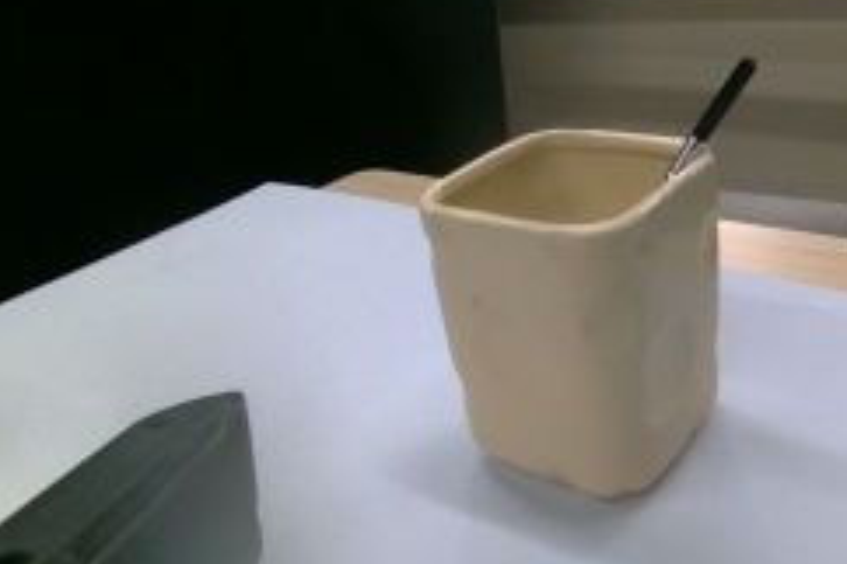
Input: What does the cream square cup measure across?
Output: 9.6 centimeters
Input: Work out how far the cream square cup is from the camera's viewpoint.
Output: 21.3 centimeters
